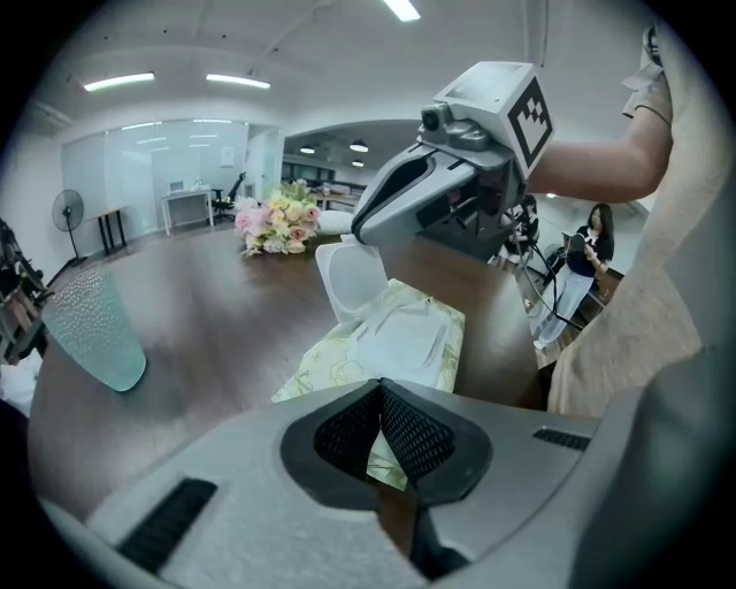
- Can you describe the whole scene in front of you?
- A dark brown table holds a pale green patterned pack with a white lid, a bunch of pastel flowers and a textured greenish glass or vase. A second gripper with a black-and-white marker on it reaches in at the open lid, with a person's arm behind it. In the background are a standing fan, a desk and chair, glass panels and a seated person with long dark hair.
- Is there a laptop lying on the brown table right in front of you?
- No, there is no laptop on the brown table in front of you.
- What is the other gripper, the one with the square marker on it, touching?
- The pack's open white lid
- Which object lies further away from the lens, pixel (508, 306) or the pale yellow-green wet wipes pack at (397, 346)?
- Pixel (508, 306)
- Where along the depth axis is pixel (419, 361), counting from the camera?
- 5.1 inches
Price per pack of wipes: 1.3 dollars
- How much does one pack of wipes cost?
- One pack of wipes costs 1.3 dollars.
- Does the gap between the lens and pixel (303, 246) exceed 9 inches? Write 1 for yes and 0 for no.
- 1
